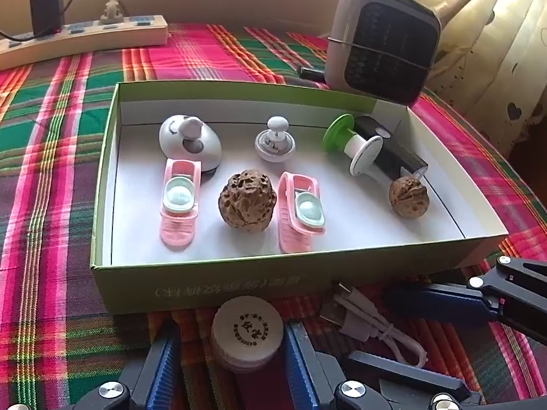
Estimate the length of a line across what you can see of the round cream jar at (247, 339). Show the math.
True size ~ 2.8 cm
Edges: (247, 295), (247, 372)
Size in the image = 372 - 295 = 77 px
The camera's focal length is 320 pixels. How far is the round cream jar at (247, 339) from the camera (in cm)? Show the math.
Depth = focal length * true size / size in the image = 320 * 2.8 / 77 = 11.6 cm
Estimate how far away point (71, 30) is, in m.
0.287
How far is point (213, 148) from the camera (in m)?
0.181
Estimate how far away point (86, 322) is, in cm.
12.4
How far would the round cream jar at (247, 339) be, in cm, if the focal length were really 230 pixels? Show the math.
Depth = focal length * true size / size in the image = 230 * 2.8 / 77 = 8.4 cm
